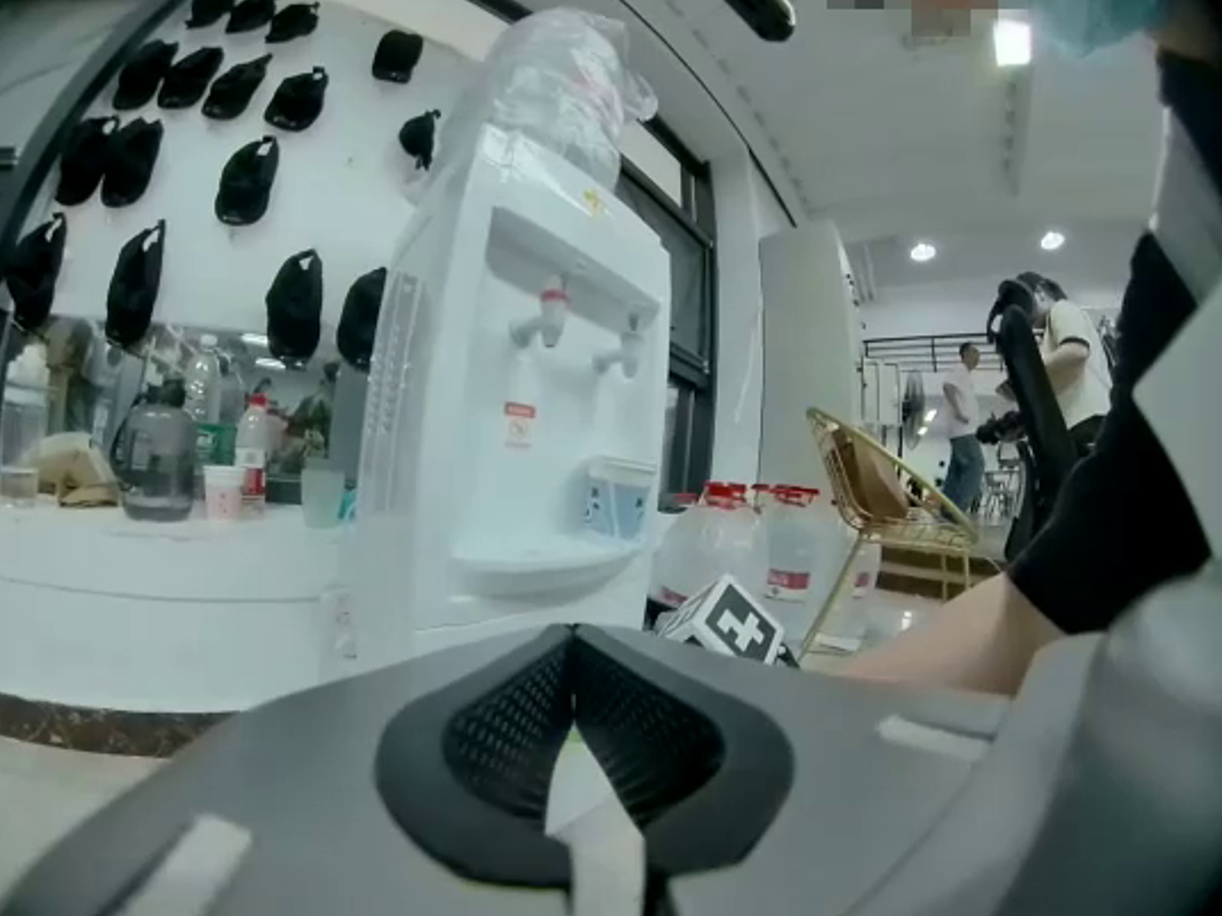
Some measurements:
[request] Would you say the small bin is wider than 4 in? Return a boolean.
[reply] False
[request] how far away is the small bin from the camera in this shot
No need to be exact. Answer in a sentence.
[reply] Along the camera's viewing axis, the small bin is 13 in out.
